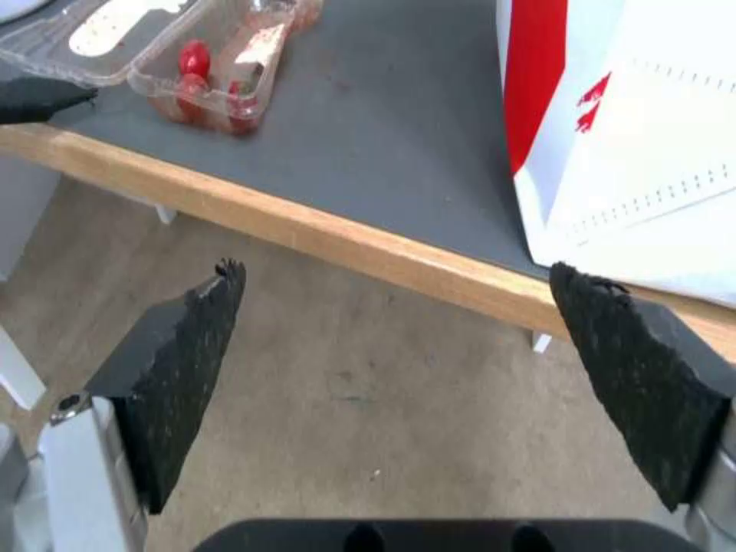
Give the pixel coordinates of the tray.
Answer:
(153, 43)

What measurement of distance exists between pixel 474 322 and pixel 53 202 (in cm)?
150.4

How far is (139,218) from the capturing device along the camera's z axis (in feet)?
4.346

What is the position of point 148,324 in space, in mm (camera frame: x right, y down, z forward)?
(-51, 8, 87)

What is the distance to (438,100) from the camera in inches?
13.39

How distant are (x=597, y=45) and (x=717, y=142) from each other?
0.212ft

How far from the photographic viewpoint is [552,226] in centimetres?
22.5

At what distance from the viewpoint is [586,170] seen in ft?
0.662

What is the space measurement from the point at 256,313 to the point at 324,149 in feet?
3.063

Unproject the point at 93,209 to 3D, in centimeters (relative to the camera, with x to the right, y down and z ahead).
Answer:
(-98.0, -18.2, 132.9)

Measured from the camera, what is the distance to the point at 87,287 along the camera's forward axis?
1160 mm

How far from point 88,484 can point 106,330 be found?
1259 mm

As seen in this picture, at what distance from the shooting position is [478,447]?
0.992 meters

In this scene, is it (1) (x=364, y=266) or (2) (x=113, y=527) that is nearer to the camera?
(2) (x=113, y=527)

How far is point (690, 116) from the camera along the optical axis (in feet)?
0.566

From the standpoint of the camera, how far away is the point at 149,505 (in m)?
0.077

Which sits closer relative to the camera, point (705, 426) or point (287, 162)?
point (705, 426)
